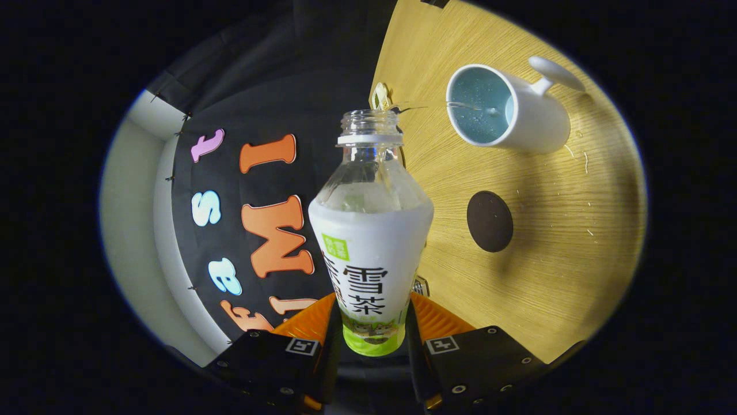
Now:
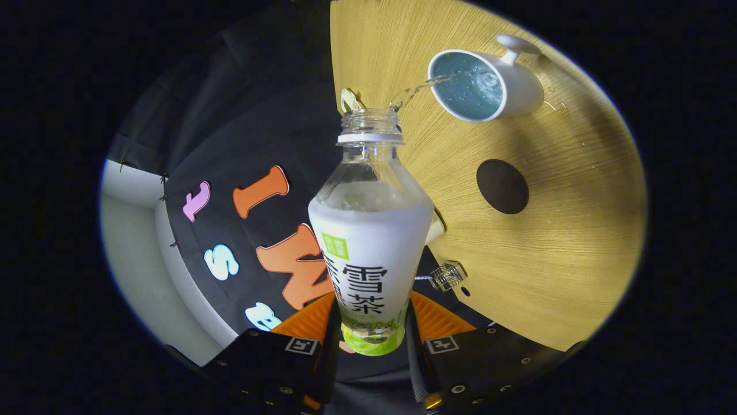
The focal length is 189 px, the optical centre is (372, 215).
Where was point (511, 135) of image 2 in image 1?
[516, 172]
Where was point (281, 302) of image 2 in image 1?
[246, 265]
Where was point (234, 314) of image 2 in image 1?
[197, 263]
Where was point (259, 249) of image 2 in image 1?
[245, 206]
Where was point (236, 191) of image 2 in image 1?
[245, 146]
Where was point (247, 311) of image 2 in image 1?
[211, 264]
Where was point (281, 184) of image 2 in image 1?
[289, 153]
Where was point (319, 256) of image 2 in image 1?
[299, 232]
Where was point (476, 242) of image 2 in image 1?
[444, 266]
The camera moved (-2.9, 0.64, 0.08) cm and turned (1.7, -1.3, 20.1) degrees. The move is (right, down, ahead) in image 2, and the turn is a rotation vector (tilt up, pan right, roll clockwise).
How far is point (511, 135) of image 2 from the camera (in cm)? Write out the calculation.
Same point in image 1: (516, 172)
Lens distortion: too large to triangulate
Depth ≈ 17.4 cm
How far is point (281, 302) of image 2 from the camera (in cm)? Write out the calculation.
Same point in image 1: (246, 265)
Lens distortion: too large to triangulate
Depth ≈ 72.6 cm
